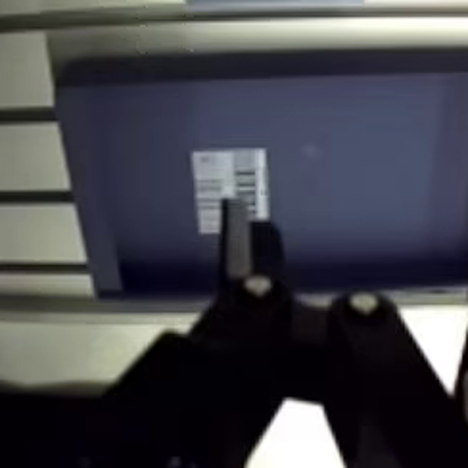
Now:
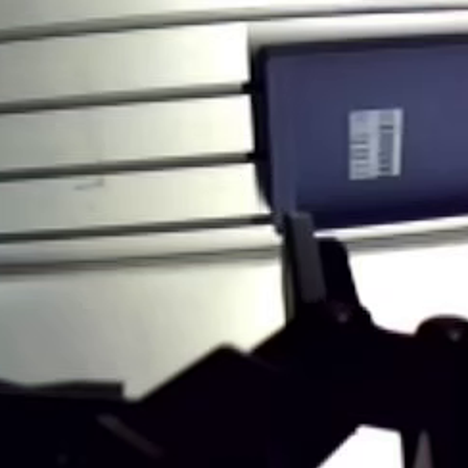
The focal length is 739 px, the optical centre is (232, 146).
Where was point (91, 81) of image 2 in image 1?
out of view
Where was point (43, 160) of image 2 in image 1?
out of view
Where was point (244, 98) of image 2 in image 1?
[52, 127]
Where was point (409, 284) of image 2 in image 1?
hidden
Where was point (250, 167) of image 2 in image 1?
[70, 209]
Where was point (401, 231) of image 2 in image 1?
hidden
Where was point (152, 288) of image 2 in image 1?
out of view
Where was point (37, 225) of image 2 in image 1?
out of view
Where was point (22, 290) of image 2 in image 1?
out of view
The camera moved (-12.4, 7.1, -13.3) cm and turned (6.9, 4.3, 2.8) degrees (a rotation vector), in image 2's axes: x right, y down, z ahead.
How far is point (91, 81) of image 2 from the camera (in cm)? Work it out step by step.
In image 1: out of view, so can't triangulate
Estimated depth ≈ 47.4 cm
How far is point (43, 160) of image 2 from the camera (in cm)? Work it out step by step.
In image 1: out of view, so can't triangulate
Estimated depth ≈ 49.4 cm
